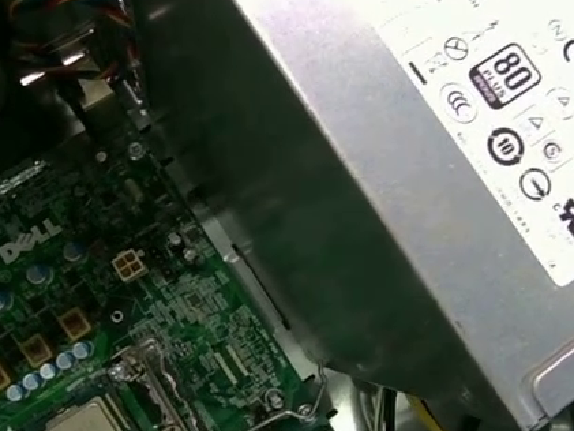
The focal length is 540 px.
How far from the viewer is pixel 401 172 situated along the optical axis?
0.309ft

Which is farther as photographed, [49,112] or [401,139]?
[49,112]

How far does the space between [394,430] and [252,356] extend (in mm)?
65

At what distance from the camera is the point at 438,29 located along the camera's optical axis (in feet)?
0.330

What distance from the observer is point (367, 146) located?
0.094 meters

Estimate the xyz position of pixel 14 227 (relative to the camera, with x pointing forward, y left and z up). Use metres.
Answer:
(0.214, 0.113, -0.005)

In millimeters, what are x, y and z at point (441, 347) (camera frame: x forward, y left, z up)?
(100, -28, -24)

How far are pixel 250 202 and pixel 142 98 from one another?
9.0cm

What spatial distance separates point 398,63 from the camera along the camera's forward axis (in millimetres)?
98

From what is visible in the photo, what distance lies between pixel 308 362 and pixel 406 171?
0.519 ft

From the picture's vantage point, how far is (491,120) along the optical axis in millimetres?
99

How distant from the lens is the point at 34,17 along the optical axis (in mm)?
164

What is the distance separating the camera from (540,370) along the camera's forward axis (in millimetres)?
92

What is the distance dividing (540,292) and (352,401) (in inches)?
6.14

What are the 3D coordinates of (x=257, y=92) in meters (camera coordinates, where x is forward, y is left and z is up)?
(0.110, 0.006, 0.025)

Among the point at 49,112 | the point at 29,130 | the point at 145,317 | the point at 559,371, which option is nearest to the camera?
the point at 559,371

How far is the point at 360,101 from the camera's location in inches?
3.76

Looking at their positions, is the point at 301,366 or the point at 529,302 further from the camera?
the point at 301,366

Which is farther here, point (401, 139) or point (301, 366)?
point (301, 366)

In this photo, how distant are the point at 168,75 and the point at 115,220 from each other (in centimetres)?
8.0

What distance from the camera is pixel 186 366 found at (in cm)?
21.6

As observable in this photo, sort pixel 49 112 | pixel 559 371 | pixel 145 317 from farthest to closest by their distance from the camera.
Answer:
pixel 145 317 → pixel 49 112 → pixel 559 371

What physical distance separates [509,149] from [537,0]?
29mm
